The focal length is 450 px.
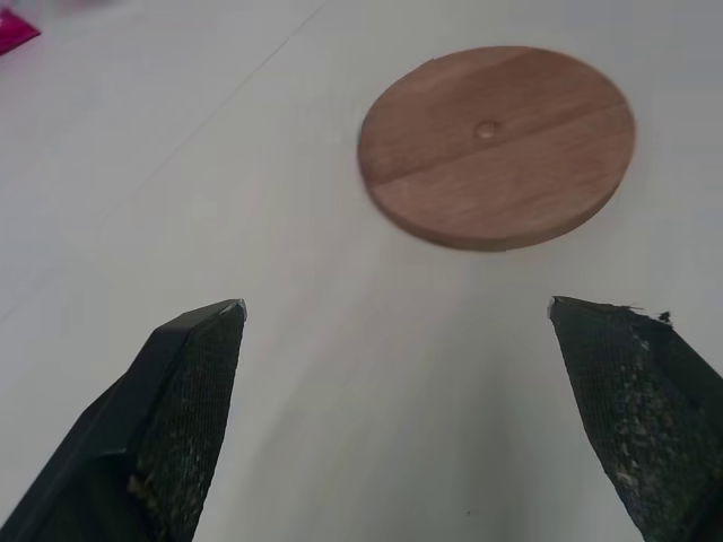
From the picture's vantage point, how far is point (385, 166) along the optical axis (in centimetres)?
23.8

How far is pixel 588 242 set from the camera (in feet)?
0.654

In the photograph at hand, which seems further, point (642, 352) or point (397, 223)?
point (397, 223)

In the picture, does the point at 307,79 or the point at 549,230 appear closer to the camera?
the point at 549,230

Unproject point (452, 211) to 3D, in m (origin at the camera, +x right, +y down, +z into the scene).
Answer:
(0.043, -0.029, 0.214)

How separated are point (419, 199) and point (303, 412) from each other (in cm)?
11.5

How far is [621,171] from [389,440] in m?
0.159

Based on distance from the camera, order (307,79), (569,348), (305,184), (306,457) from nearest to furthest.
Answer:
(569,348) < (306,457) < (305,184) < (307,79)

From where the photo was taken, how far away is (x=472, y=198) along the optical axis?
0.215 metres

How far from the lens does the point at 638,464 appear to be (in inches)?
2.79

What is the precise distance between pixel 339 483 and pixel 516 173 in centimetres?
16.0

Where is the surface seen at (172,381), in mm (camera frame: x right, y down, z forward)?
(-28, 16, 65)

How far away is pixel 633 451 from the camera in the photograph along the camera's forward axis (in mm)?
72

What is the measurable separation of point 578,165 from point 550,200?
0.080 feet

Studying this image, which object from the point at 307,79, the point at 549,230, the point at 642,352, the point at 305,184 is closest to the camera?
the point at 642,352

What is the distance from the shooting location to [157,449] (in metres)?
0.061

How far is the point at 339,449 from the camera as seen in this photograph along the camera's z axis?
17.2 cm

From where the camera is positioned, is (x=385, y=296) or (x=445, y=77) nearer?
(x=385, y=296)

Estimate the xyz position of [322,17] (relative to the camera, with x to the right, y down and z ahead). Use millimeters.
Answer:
(-31, -203, 350)

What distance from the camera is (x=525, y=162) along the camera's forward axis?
218mm

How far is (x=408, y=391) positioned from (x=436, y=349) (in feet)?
0.071

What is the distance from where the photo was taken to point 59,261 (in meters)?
0.273
